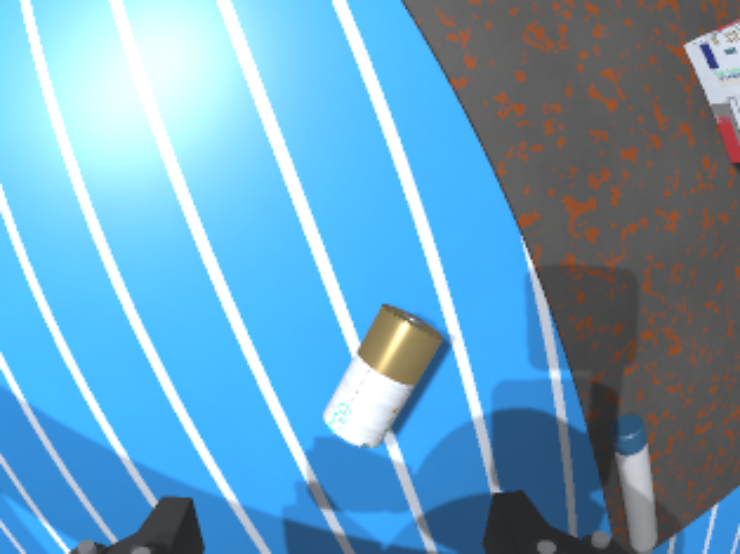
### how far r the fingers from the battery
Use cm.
The battery is 5.9 cm away.

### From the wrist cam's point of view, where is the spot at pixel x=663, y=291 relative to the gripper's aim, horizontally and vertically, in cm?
15.3 cm right and 5.1 cm up.

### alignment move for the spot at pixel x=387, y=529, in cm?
2.2 cm right and 7.3 cm down, then it's aligned.

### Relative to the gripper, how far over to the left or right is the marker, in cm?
About 15.0 cm right.

